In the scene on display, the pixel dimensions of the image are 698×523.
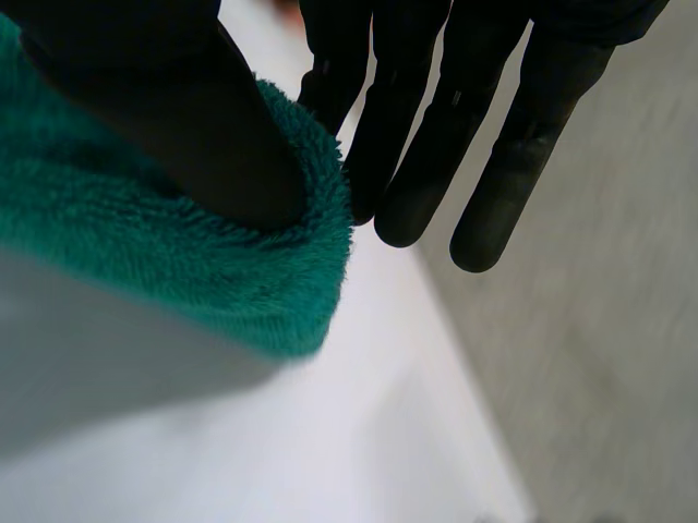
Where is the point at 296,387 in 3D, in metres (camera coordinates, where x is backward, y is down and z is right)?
(-0.262, 0.079, -0.030)

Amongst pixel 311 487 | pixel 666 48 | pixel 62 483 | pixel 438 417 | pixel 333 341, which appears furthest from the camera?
pixel 666 48

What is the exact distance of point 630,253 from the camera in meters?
0.553

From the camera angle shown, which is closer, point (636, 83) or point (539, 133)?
point (539, 133)

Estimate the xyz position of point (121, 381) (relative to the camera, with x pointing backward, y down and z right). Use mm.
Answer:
(-178, 52, -93)

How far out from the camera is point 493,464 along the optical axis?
1.534ft

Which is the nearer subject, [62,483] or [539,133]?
[539,133]

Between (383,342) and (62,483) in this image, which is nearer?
(62,483)

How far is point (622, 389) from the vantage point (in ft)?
1.841

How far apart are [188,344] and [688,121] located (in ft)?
2.043

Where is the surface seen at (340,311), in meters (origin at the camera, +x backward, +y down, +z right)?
(-0.341, 0.042, -0.004)

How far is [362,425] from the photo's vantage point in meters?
0.299

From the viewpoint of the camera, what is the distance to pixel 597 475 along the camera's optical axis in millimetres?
577

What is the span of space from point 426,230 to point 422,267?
5.12 inches

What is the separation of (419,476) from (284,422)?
148 mm

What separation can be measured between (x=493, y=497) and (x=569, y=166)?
42.9 cm

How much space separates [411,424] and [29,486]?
0.275m

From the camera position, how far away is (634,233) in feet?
1.805

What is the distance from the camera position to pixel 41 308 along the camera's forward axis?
16.5 centimetres

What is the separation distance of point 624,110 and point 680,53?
8.2 centimetres

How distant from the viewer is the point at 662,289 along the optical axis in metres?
0.537

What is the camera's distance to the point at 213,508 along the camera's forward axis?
186 mm

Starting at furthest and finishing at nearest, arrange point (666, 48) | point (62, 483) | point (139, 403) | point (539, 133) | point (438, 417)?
point (666, 48)
point (438, 417)
point (139, 403)
point (62, 483)
point (539, 133)
